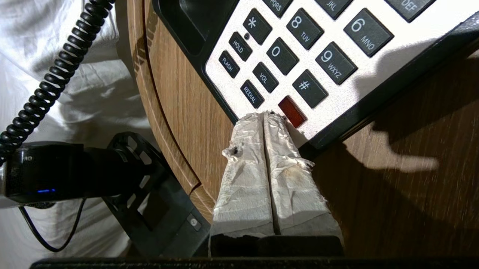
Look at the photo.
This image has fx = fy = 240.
[INFO] physical length of the keypad at (305,29): 1.5 cm
[INFO] the keypad at (305,29) z distance from camera: 10.0 cm
